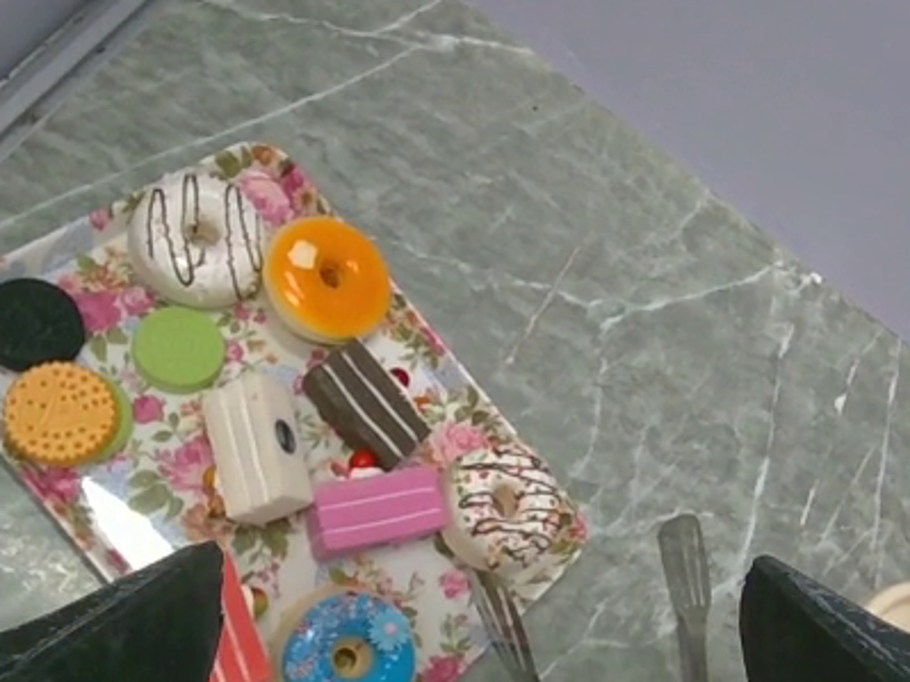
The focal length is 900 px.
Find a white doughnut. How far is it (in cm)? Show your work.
Position in the image: (195, 231)
Edges: (128, 239), (263, 239)
Apparent size = 263 - 128 = 135 px
Physical size ≈ 6.4 cm
Distance = focal length · physical size / apparent size = 900 · 6.4 / 135 = 42.7 cm
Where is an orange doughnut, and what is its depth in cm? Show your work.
Position in the image: (327, 281)
Edges: (311, 216), (342, 340)
Apparent size = √((342 - 311)² + (340 - 216)²) = 128 px
Physical size ≈ 6.9 cm
Distance = focal length · physical size / apparent size = 900 · 6.9 / 128 = 48.5 cm
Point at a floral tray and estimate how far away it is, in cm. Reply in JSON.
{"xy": [135, 505], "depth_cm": 42.4}
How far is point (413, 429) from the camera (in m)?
0.468
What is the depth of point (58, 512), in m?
0.401
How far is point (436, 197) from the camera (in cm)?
55.0
